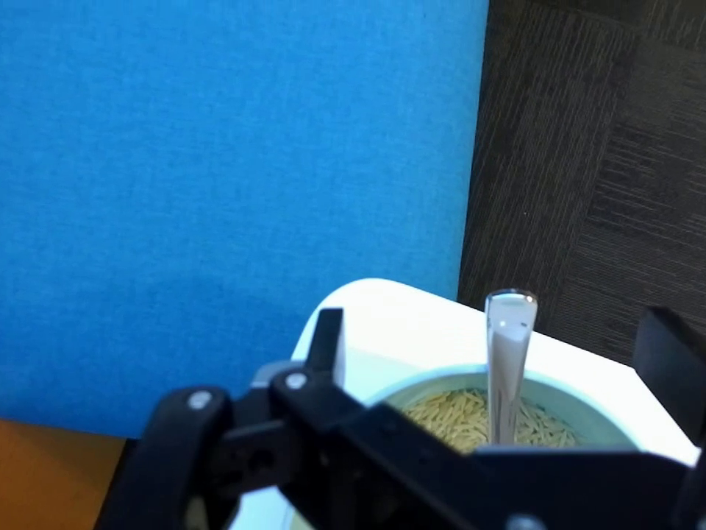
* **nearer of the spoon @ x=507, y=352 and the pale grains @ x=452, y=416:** spoon
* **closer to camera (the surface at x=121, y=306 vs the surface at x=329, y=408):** surface at x=329, y=408
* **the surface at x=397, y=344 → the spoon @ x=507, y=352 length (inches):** 4.1
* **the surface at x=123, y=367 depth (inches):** 18.8
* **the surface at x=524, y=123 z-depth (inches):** 36.6
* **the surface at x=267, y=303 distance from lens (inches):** 18.6
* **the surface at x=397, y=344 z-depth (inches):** 10.9
